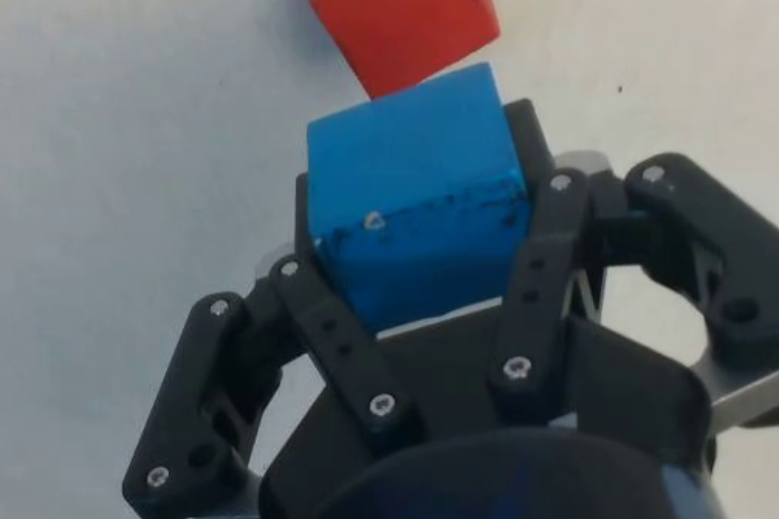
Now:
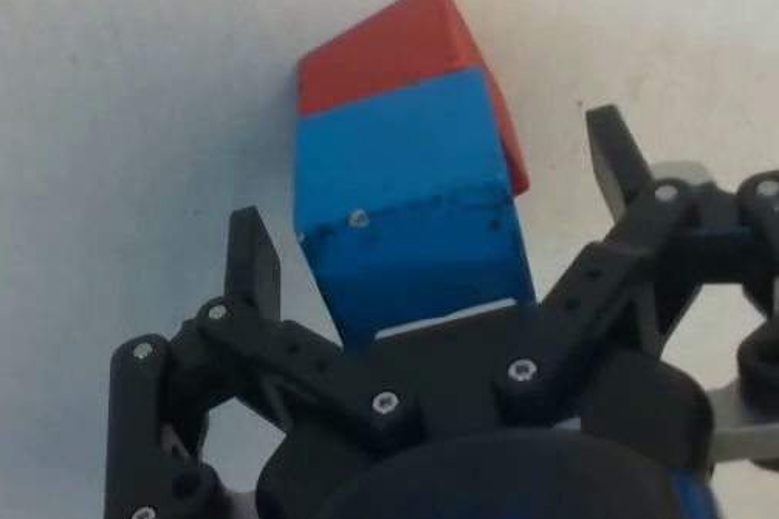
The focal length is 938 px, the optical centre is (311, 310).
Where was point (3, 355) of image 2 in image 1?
[51, 221]
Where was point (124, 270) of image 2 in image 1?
[157, 138]
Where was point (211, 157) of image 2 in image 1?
[233, 29]
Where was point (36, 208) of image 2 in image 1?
[83, 77]
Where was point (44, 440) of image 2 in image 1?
[83, 307]
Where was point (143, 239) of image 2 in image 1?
[174, 108]
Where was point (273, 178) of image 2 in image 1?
[286, 50]
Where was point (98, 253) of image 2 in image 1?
[135, 121]
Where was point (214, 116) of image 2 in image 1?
out of view
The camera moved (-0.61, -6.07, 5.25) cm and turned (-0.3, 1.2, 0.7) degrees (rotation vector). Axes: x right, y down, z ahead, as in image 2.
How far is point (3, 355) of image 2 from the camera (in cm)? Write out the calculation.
Same point in image 1: (51, 221)
Lens distortion: small
Without the rotation = (51, 221) rotated by (0.3, -1.2, -0.7) degrees = (28, 219)
Shift in y = 219 - 355 = -136 px
Pixels from centre = 219 - 310 = -91 px
Depth = (focal length * move down - pixels from centre * move ahead) / shift = (938 * (-6.07) - (-91) * 5.25) / (-136) = (-5693.66 - (-477.75)) / (-136) = -5215.91 / (-136) = 38.4 cm
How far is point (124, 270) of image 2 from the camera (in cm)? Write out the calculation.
Same point in image 1: (157, 138)
Lens distortion: small
Without the rotation = (157, 138) rotated by (0.3, -1.2, -0.7) degrees = (134, 134)
Shift in y = 134 - 270 = -136 px
Pixels from centre = 134 - 310 = -176 px
Depth = (focal length * move down - pixels from centre * move ahead) / shift = (938 * (-6.07) - (-176) * 5.25) / (-136) = (-5693.66 - (-924)) / (-136) = -4769.66 / (-136) = 35.1 cm
